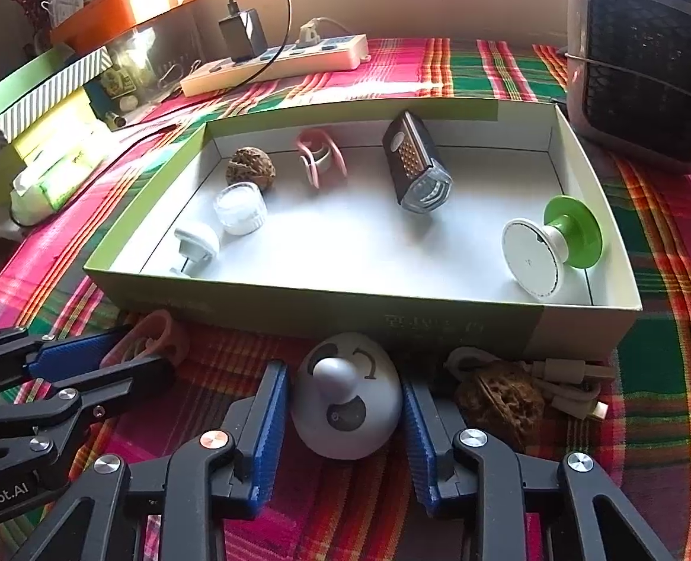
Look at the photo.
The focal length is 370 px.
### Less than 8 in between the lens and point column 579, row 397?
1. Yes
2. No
1

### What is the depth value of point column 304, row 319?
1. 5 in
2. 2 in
1

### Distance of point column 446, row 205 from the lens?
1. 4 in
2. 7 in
2

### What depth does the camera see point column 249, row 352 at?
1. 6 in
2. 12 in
1

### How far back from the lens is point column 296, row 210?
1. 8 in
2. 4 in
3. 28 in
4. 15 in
1

